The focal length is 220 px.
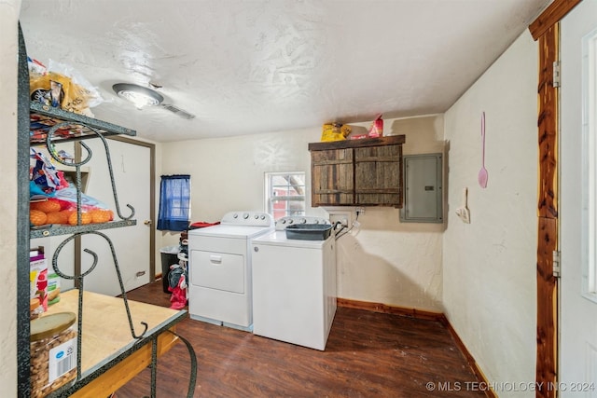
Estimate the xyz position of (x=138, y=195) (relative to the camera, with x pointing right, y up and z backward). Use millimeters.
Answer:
(-2346, 55, -3213)

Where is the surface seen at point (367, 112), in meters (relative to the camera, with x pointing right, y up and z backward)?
(0.71, 0.90, -2.28)

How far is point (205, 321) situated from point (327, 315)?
137 centimetres

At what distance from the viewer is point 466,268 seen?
1.83 m

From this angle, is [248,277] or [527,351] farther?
[248,277]

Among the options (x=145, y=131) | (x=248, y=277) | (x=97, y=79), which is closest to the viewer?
(x=97, y=79)

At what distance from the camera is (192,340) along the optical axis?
2107mm

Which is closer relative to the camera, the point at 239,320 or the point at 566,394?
the point at 566,394

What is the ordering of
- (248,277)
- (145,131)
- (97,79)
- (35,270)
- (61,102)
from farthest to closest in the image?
(145,131) > (248,277) > (97,79) > (35,270) > (61,102)

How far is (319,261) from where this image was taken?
1942 mm

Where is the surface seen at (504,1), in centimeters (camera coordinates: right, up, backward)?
(92, 89, -98)

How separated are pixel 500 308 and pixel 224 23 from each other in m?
2.28

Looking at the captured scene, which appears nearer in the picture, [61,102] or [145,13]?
[61,102]

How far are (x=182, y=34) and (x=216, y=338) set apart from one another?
245 cm

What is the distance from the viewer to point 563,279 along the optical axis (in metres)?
0.94

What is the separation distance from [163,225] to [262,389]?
2799 millimetres

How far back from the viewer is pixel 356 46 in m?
1.26

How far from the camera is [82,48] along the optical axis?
125 cm

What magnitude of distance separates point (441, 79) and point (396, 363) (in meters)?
2.27

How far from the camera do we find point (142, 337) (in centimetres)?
69

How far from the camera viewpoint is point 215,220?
3.28 m

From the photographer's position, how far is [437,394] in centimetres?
152

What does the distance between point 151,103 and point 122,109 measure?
0.55m
